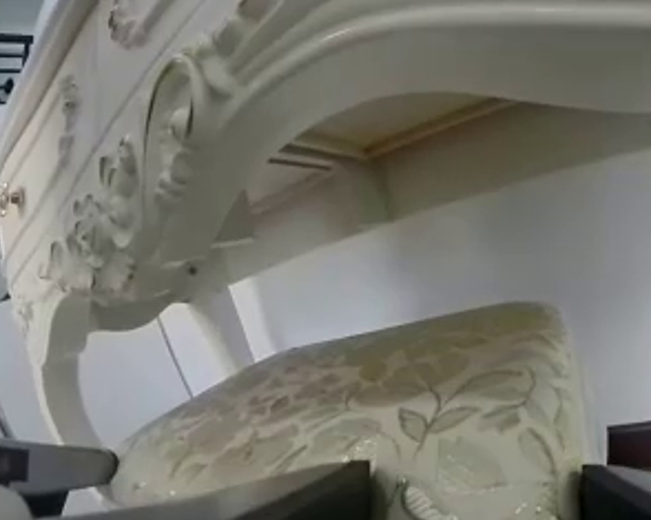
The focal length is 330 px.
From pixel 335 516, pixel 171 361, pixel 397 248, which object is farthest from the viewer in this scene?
pixel 171 361

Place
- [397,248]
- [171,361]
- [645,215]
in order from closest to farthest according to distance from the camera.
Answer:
1. [645,215]
2. [397,248]
3. [171,361]

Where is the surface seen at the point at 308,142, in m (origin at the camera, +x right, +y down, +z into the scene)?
(-0.021, -0.119, 0.354)

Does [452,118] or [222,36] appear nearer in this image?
[222,36]

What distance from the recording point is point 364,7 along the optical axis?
0.243 ft

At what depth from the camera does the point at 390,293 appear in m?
0.605

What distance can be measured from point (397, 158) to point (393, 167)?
14mm

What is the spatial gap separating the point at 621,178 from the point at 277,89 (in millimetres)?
464

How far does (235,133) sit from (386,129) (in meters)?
0.290

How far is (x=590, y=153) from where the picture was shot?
11.97 inches

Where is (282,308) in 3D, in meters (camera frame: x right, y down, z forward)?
(-0.100, 0.109, 0.799)

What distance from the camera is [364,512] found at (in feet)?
0.260

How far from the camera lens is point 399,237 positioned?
0.572 metres

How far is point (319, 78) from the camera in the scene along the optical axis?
0.102 m

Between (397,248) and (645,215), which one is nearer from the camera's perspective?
(645,215)

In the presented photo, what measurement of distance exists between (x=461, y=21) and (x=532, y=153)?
370 mm

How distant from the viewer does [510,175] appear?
1.228 feet

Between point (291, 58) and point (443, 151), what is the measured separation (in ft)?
1.226

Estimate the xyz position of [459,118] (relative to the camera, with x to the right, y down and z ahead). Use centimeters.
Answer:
(14.2, -16.9, 35.4)

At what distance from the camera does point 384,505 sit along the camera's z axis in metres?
0.081

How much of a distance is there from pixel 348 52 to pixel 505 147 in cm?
36.5

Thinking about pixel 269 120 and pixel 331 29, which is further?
pixel 269 120

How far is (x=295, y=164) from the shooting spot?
391 millimetres
